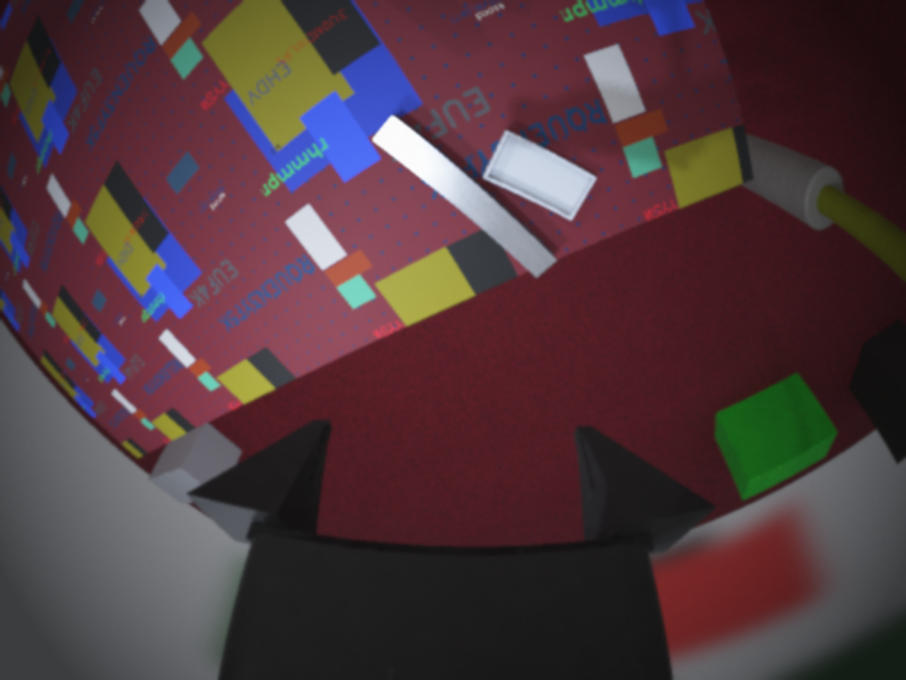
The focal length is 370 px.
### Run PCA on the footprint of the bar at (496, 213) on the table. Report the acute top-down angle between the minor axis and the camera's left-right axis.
Approximately 51°.

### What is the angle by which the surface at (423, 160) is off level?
Approximately 0°.

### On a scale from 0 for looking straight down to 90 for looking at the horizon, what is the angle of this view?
Approximately 38°.

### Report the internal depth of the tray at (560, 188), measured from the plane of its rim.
Approximately 1 centimetre.

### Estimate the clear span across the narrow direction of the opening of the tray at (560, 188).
Approximately 5 centimetres.

